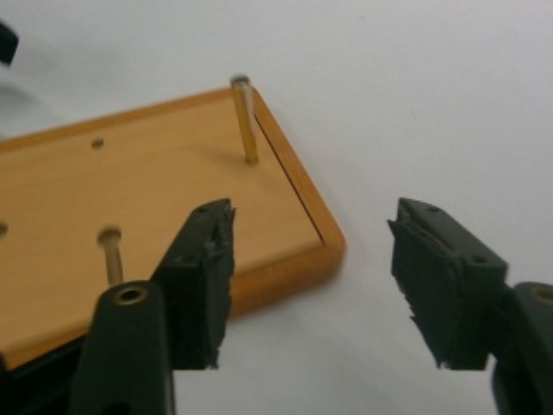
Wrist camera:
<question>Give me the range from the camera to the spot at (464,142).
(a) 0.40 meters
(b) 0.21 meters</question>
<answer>b</answer>
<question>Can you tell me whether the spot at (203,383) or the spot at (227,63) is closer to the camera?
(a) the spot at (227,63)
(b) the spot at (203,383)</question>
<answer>b</answer>
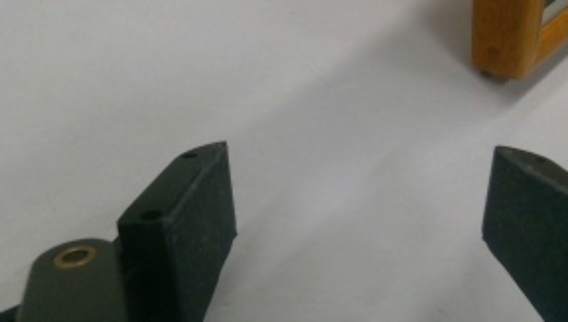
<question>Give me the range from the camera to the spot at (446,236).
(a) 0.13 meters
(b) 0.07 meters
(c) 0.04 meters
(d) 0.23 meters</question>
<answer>a</answer>
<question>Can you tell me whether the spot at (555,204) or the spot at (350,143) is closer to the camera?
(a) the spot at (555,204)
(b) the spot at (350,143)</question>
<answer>a</answer>
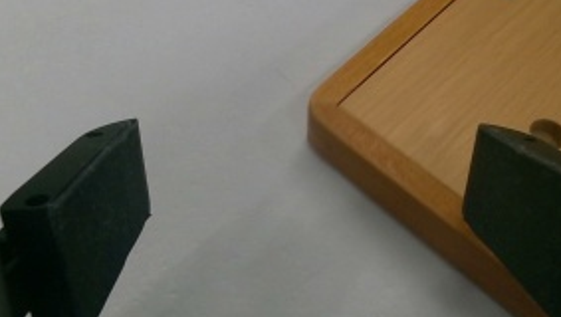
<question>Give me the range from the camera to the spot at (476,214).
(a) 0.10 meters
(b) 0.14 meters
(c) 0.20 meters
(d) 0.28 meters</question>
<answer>a</answer>
